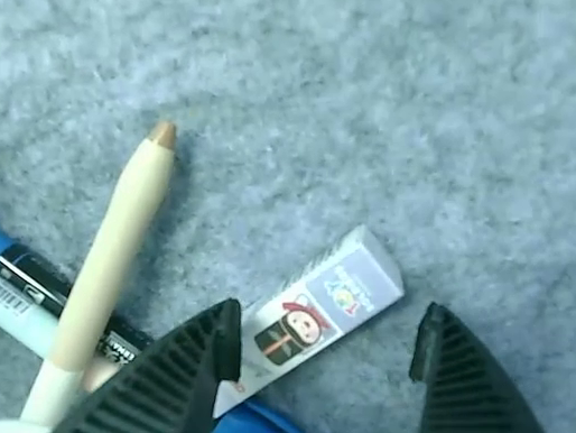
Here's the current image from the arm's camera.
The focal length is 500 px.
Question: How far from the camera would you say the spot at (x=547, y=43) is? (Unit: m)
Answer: 0.107m

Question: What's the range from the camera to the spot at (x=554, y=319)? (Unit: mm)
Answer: 121mm

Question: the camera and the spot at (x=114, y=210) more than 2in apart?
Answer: yes

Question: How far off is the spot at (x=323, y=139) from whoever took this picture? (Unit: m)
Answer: 0.120m

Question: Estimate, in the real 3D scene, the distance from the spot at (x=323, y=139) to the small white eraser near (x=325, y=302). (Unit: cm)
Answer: 3.8cm

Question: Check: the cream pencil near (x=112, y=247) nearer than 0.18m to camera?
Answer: yes

